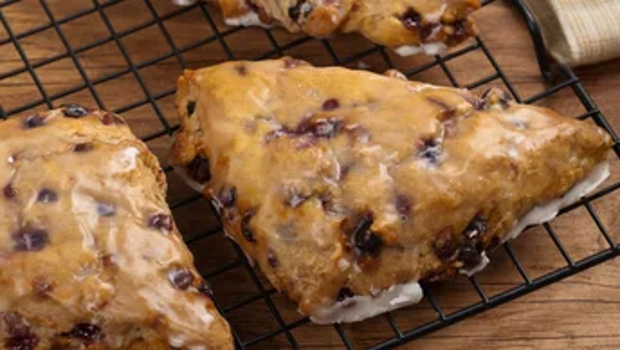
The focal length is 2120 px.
(1) How much distance separates the camera from the glazed scone seen at [373, 177]? (Unit: centimeters) Round it. Tell me briefly.
Solution: Looks like 58 centimetres.
(2) Compare the depth of the surface at [107, 202] and the surface at [215, 46]. Which is farther? Tell me briefly.
Solution: My answer is the surface at [215, 46].
(3) distance from the surface at [357, 103] to the glazed scone seen at [373, 177]? (Unit: centimeters) Round it. Tell me briefly.
Solution: I'd say 3 centimetres.
(4) Range to the surface at [357, 103]? (Unit: centimeters) Round it. Tell me briefly.
Solution: It's about 60 centimetres away.
(5) Are the camera and the surface at [510, 267] separated by more than 110 centimetres?
Solution: nope
